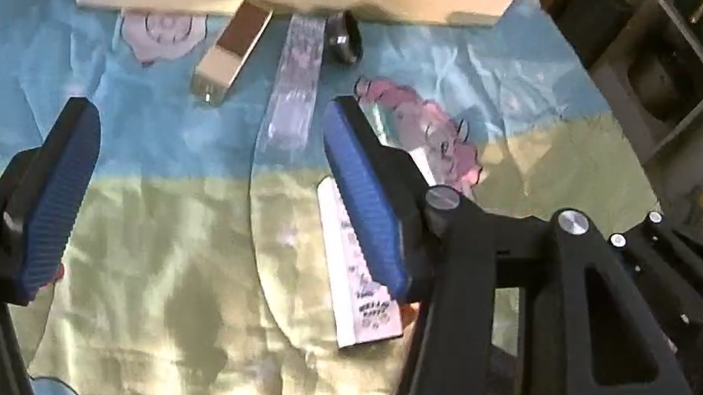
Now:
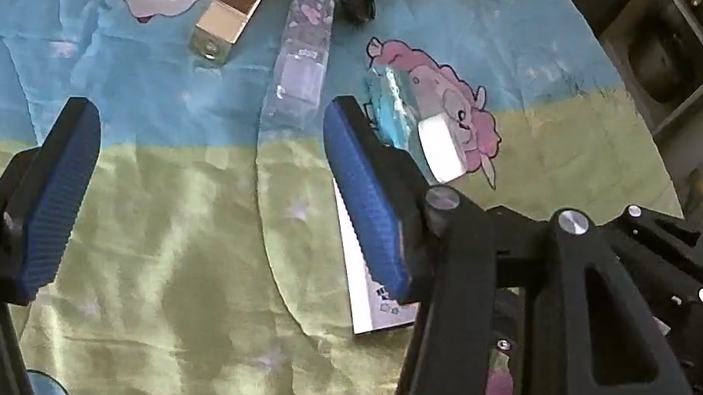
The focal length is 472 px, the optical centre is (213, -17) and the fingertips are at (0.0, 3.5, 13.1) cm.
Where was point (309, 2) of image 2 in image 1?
[300, 46]
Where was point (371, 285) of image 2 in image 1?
[354, 302]
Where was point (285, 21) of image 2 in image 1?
[278, 63]
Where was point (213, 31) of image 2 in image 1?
[211, 74]
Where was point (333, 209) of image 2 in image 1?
[319, 233]
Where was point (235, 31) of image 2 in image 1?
[231, 73]
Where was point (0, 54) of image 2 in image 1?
[16, 95]
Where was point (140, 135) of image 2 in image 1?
[145, 168]
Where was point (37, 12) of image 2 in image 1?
[49, 56]
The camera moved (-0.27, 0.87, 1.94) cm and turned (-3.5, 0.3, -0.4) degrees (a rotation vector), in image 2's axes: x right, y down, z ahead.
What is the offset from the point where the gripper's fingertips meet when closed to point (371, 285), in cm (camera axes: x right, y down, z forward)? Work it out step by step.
Same point in image 1: (354, 302)
Lens distortion: significant, but it mostly cancels in the depth
Corrected for the turn = (354, 302) rotated by (3.5, -0.3, 0.4) degrees = (344, 262)
Disparity in x = 344 - 371 = -27 px
Pixels from centre = 344 - 213 = 131 px
Depth = (focal length * move right - pixels from centre * move ahead) / disparity = (472 * (-0.27) - 131 * 1.94) / (-27) = (-127.44 - 254.14) / (-27) = -381.58 / (-27) = 14.1 cm
Right of the camera ≈ 5.8 cm
Down from the camera ≈ 11.2 cm
From the fingertips = (right, down, depth) - fingertips = (5.8, 11.2, 14.1) - (0.0, 3.5, 13.1) = (5.8, 7.7, 1.0) cm
Would closing now pinch that exact spot? no
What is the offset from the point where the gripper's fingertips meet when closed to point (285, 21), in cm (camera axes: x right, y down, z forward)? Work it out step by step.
Same point in image 1: (278, 63)
Lens distortion: too large to triangulate
Depth ≈ 21.2 cm
Right of the camera = (x - centre x) * depth / focal length = (285 - 213) * 21.2 / 472 = 3.2 cm
Down from the camera = (y - centre y) * depth / focal length = (21 - (-17)) * 21.2 / 472 = 1.7 cm
From the fingertips = (right, down, depth) - fingertips = (3.2, 1.7, 21.2) - (0.0, 3.5, 13.1) = (3.2, -1.8, 8.1) cm
Would closing now pinch that exact spot? no
